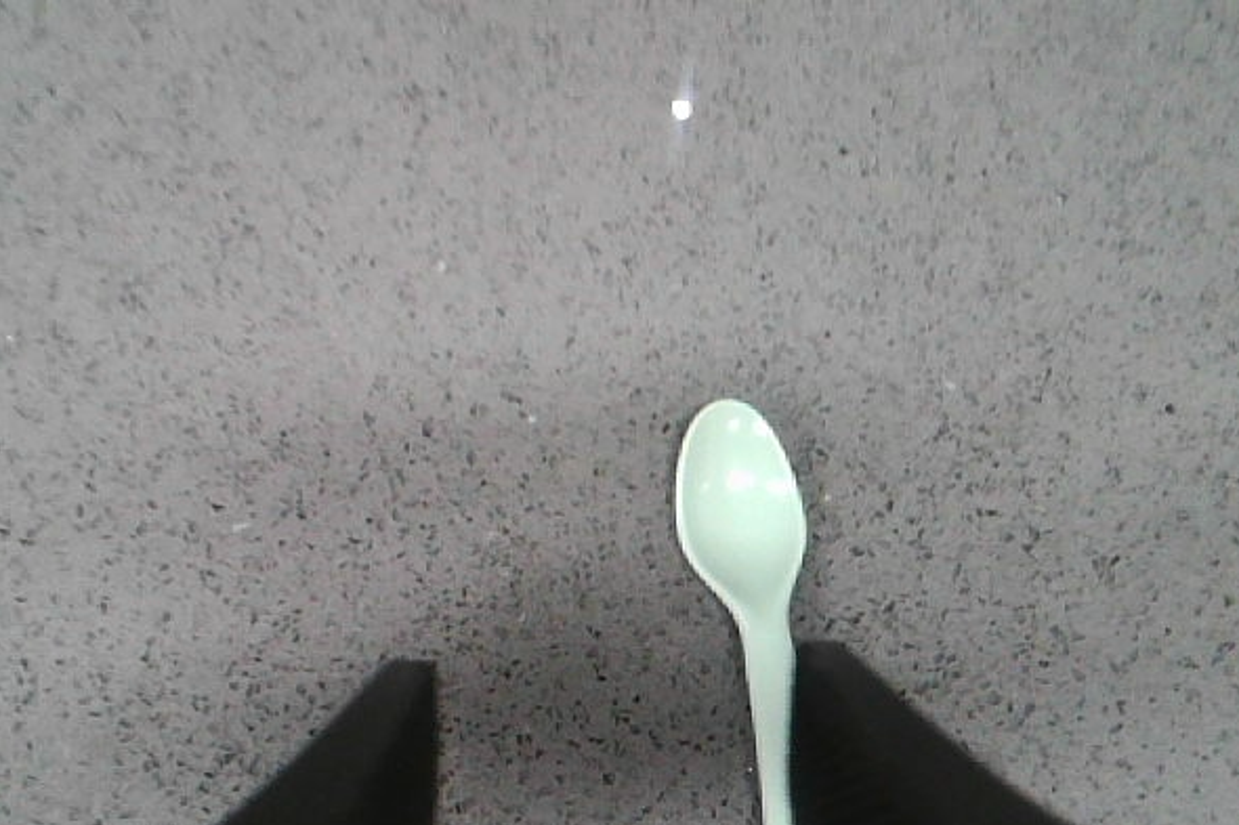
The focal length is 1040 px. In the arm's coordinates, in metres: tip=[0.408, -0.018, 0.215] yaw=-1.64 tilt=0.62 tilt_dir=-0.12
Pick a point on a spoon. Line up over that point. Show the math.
Spoon: pixel (738, 494)
Going straight down, the gripper lands at: (573, 715)
Gap right in the image ≈ 0.040 m
Gap up in the image ≈ 0.054 m
Image right, in the arm's axes = (cos(yaw), sin(yaw)) = (cos(-1.64), sin(-1.64)) = (-0.069, -0.998)
Image up, in the arm's axes = (-sin(yaw), cos(yaw)) = (0.998, -0.069)
Move = gap right · image right + gap up · image up = 0.040 · (-0.069, -0.998) + 0.054 · (0.998, -0.069) = (0.051, -0.044) m
Goal = tip + move = (0.408, -0.018) + (0.051, -0.044) = (0.459, -0.062) m
Length of the move = √(0.051² + (-0.044)²) = 0.067 m
Lined up to begin with (within 0.02 m)? 0.067 ≥ 0.02, so no
